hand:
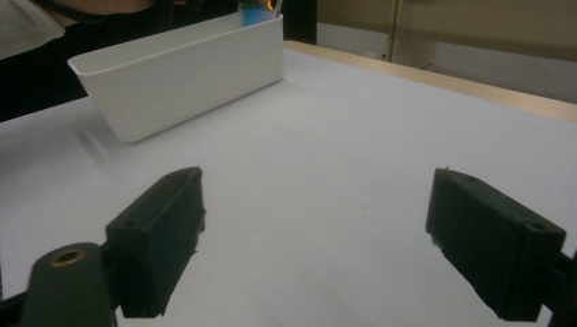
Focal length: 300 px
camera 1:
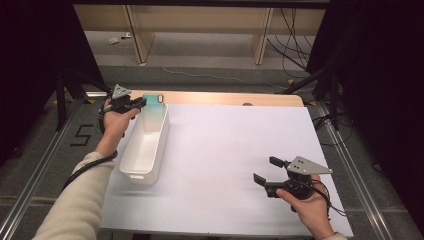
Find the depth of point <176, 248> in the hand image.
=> Approximately 7.5cm
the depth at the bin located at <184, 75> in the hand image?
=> Approximately 36.0cm
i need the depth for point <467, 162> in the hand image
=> Approximately 28.3cm
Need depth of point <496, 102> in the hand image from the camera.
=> Approximately 36.5cm
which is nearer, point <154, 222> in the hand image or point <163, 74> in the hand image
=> Point <154, 222> in the hand image
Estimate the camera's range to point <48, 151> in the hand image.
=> Approximately 36.5cm
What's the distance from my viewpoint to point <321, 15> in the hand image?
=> Approximately 186.0cm
